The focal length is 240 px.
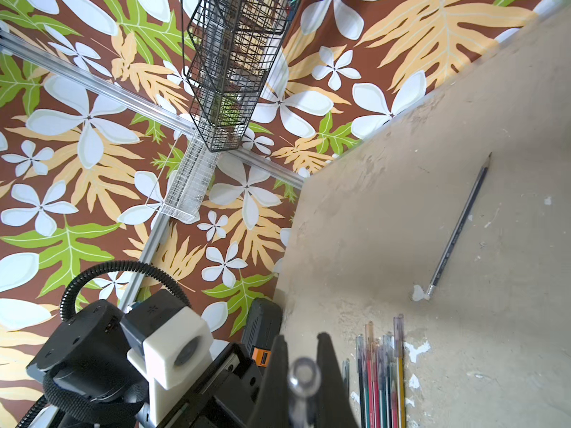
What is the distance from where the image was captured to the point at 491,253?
0.25m

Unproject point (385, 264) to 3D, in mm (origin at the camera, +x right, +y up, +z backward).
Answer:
(166, -78, -389)

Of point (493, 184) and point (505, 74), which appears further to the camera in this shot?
point (505, 74)

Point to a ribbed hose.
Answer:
[119, 264]

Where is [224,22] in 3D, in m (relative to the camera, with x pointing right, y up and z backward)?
(-0.106, 0.314, -0.427)

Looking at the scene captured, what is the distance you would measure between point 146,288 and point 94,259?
6.20 inches

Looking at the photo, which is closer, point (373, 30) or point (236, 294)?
point (373, 30)

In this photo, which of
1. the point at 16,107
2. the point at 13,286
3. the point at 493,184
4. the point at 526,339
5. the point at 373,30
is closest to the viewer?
the point at 526,339

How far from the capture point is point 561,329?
7.30 inches

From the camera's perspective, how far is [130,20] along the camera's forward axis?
518 mm

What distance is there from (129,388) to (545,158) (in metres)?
0.45

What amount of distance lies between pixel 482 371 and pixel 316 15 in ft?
1.66

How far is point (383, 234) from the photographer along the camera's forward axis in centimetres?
41.6

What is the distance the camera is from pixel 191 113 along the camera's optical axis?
0.78 m

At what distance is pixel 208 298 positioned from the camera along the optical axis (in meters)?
0.80

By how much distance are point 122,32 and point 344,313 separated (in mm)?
738

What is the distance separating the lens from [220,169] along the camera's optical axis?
881 millimetres

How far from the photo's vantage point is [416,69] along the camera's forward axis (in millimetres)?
427
